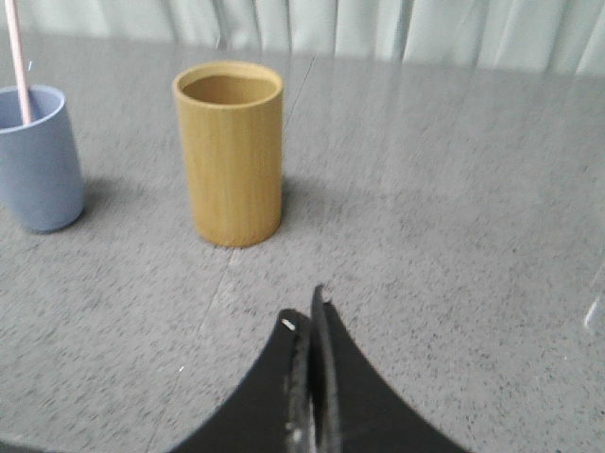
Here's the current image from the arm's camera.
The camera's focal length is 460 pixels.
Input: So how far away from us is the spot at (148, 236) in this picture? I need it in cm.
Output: about 40.0 centimetres
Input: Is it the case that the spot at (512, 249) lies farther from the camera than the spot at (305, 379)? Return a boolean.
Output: true
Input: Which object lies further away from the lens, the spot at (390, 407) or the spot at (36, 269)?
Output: the spot at (36, 269)
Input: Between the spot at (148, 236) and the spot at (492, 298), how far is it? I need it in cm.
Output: about 28.2 centimetres
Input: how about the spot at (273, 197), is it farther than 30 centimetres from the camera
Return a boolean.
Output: true
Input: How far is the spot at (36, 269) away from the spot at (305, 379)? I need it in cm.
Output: about 34.9 centimetres
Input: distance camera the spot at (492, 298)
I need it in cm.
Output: about 35.1 centimetres
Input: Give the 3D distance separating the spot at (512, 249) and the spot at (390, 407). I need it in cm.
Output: about 36.3 centimetres
